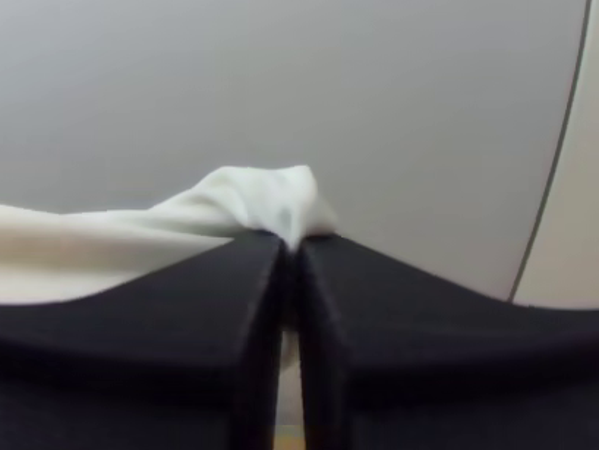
From the lens, the point at (59, 195) is about 67.4 centimetres away.
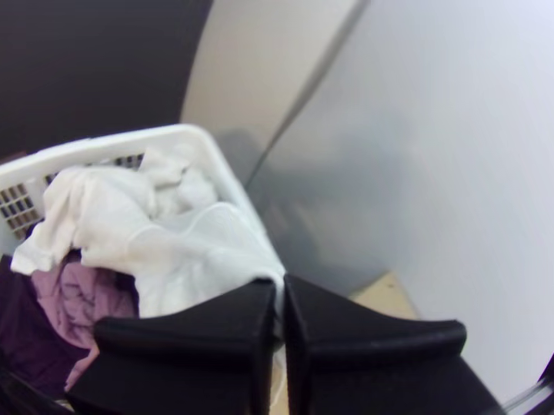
From the lens, the mauve-pink cloth near (86, 297) is about 29.9 centimetres away.
